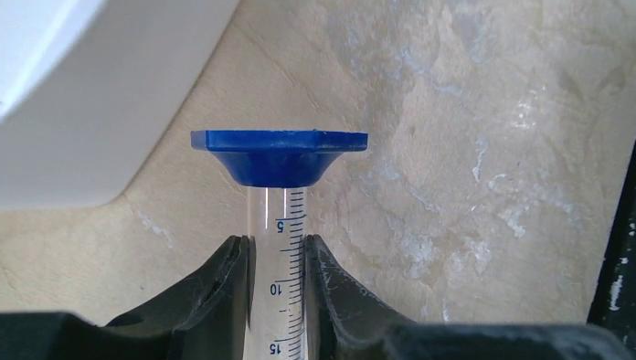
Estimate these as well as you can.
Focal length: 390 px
Q1. is point (245,280) more distant from the lens than point (400,256)
A1. no

Q2. distance point (299,65) and point (515,305)
(Unit: centimetres) No need to be exact. Leave out the unit.
A2. 17

Q3. Estimate how far from the lens point (262,62) is. (Unit: centimetres) No need to be exact. Leave out the unit.
A3. 23

Q4. how far away is point (592,111) from the camera in this shot
(Unit: centimetres) No need to be exact. Leave out the unit.
A4. 21

Q5. From where this photo was taken, how far away is point (515,305), in centimetres? No need to be exact. Leave out the unit.
A5. 20

Q6. Q: distance between point (400,256) and point (245,280), in centimetres? No need to be exact. Leave out the unit.
A6. 11

Q7. What is the Euclidean distance between point (262,62) and point (315,227), in centimetres? No need to be exact. Leave out the unit.
A7. 10

